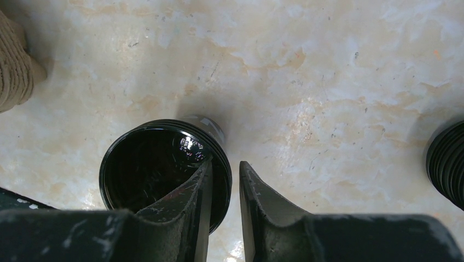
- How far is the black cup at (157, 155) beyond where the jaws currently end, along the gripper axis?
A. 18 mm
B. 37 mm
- B
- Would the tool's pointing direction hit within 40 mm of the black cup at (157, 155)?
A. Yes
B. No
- B
